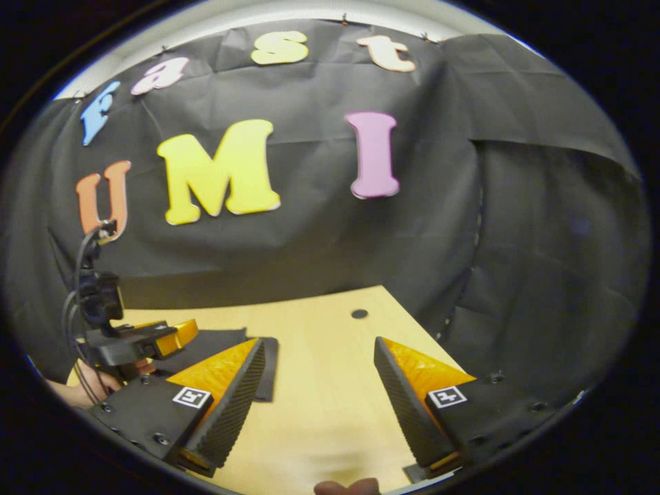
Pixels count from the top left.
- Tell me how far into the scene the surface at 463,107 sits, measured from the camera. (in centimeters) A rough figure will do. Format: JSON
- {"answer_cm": 60}
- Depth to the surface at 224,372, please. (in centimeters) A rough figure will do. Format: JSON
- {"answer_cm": 9}
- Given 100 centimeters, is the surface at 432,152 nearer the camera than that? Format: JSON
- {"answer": true}
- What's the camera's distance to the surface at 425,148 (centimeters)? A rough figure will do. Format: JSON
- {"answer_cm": 67}
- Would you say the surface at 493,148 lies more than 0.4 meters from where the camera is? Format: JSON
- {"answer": true}
